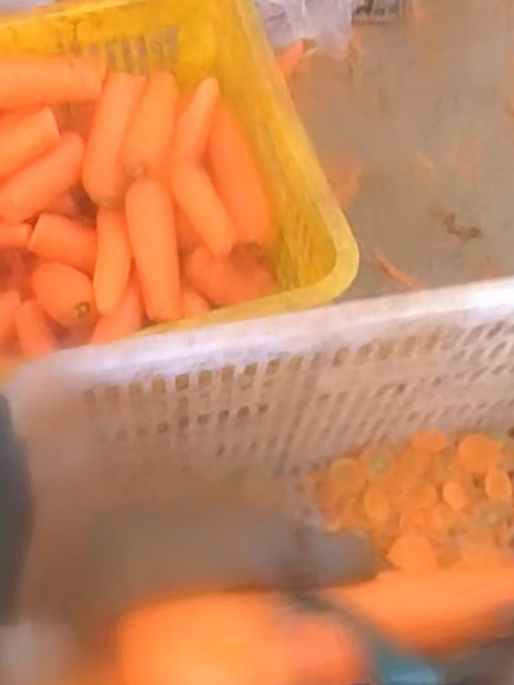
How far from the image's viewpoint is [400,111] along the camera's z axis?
3.477 feet

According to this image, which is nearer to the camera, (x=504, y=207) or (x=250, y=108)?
(x=250, y=108)

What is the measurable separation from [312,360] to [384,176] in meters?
0.513

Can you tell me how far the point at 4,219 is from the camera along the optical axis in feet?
2.418

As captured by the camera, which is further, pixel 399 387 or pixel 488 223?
pixel 488 223

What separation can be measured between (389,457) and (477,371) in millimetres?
160

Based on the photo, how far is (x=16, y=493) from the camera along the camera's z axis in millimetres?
281

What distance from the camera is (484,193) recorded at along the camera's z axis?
102.8 centimetres

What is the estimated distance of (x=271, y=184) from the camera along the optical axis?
0.705m

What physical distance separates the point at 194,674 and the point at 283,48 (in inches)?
39.87

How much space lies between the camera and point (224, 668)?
0.257m

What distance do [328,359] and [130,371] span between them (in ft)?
0.509

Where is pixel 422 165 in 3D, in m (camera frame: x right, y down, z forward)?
(0.218, -0.238, 1.031)

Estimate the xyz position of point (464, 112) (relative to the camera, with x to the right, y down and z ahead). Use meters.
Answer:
(0.285, -0.322, 1.078)

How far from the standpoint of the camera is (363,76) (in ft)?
3.517

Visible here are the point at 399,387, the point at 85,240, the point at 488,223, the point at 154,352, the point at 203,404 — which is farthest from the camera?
the point at 488,223

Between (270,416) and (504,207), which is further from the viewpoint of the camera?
(504,207)

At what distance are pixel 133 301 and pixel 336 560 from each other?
16.60 inches

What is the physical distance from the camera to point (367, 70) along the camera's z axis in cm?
108.1

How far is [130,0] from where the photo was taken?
0.706 metres

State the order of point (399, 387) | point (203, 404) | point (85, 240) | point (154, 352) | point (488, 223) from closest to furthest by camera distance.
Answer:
point (154, 352), point (203, 404), point (399, 387), point (85, 240), point (488, 223)

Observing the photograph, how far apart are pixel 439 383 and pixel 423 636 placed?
451 mm

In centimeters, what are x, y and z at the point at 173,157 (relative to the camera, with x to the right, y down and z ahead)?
(-8.0, -17.3, 68.8)
